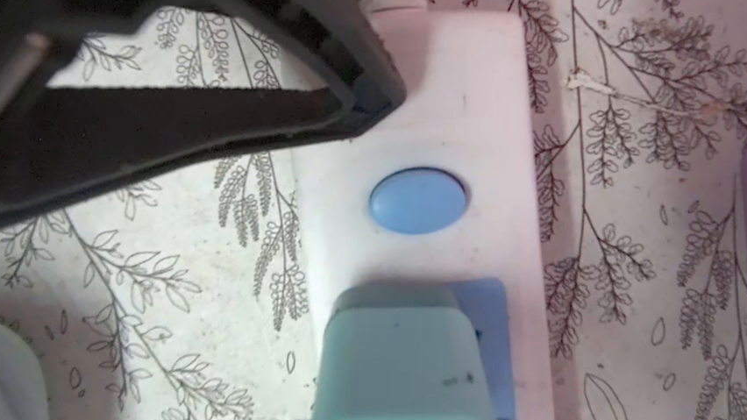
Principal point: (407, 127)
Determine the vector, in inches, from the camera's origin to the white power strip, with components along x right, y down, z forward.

0.4, 0.0, 4.8

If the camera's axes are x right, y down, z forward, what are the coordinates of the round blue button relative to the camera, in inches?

0.1, 0.5, 4.7

